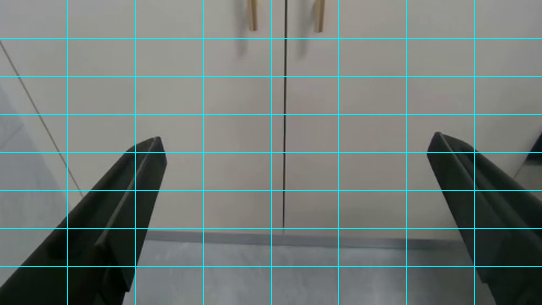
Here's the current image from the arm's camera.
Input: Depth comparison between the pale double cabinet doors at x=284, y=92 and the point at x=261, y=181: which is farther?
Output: That's the point at x=261, y=181.
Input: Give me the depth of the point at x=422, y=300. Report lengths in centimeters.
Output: I'd say 72.6 centimeters.
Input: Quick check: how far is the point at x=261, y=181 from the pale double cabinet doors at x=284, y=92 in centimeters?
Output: I'd say 18.3 centimeters.
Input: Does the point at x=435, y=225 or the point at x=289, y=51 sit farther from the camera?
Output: The more distant is the point at x=435, y=225.
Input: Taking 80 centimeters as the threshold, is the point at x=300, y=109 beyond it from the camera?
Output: no
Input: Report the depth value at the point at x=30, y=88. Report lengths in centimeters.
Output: I'd estimate 52.6 centimeters.
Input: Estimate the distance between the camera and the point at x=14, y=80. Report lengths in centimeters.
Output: 52.0 centimeters or so.
